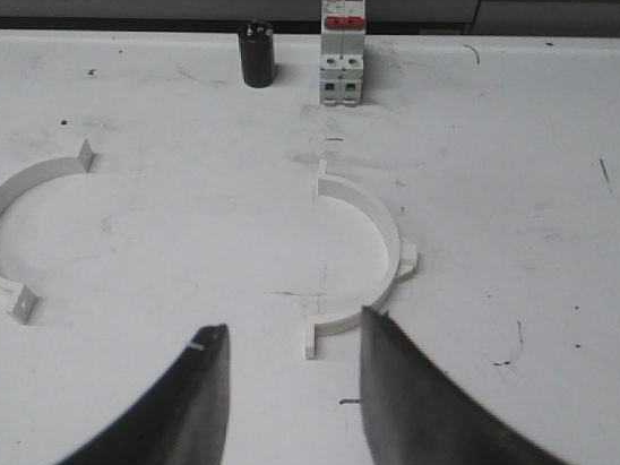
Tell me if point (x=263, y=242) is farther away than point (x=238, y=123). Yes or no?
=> no
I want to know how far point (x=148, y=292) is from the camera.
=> about 386 mm
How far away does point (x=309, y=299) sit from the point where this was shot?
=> about 384 mm
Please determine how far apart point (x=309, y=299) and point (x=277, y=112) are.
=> about 179 mm
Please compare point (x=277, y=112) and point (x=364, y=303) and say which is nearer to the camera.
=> point (x=364, y=303)
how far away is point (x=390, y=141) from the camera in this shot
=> about 461 mm
